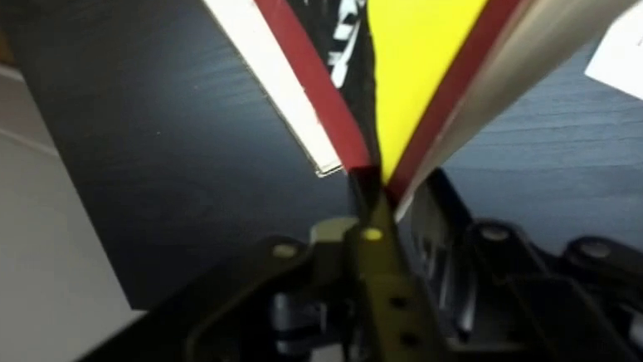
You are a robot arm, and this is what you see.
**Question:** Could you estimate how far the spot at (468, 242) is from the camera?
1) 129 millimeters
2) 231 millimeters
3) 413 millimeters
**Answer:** 1) 129 millimeters

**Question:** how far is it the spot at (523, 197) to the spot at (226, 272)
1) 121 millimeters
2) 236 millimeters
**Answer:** 2) 236 millimeters

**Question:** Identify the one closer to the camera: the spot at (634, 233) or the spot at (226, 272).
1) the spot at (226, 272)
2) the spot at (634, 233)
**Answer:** 1) the spot at (226, 272)

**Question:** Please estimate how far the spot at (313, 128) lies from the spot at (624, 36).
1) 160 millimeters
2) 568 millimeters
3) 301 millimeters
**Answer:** 1) 160 millimeters

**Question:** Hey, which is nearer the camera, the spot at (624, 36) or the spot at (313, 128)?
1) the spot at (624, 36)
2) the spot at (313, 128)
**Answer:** 1) the spot at (624, 36)

